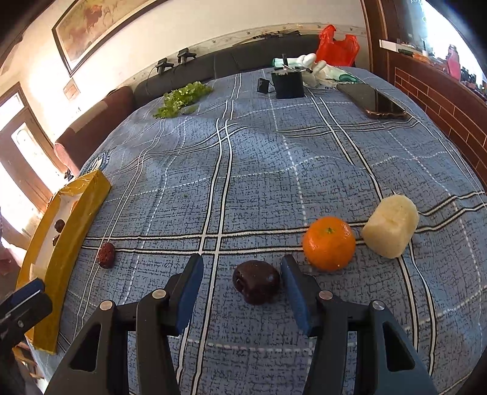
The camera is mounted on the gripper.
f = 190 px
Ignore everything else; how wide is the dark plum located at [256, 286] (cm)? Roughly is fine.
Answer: About 3 cm.
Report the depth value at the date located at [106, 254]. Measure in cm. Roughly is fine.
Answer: About 16 cm.
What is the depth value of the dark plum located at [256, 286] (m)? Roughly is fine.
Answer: About 0.10 m.
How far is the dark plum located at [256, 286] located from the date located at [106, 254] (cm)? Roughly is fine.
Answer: About 16 cm.
